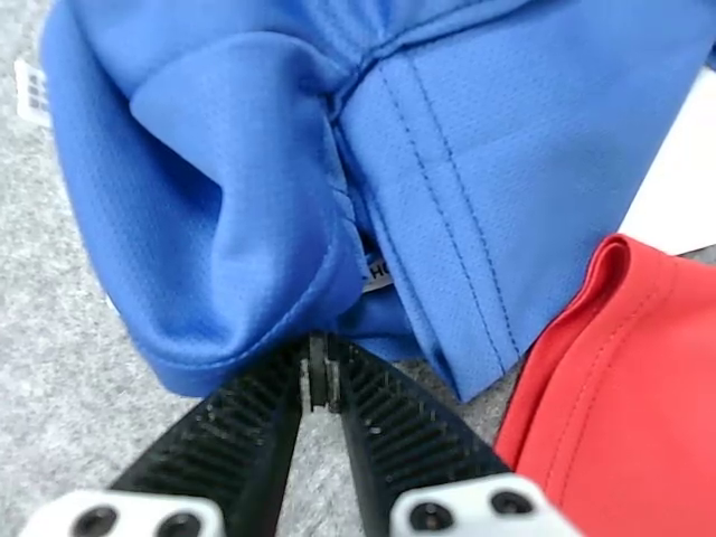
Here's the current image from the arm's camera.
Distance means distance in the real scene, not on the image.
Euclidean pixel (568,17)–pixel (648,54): 20 mm
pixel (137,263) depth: 96 mm
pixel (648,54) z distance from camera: 104 mm
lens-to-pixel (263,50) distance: 84 mm
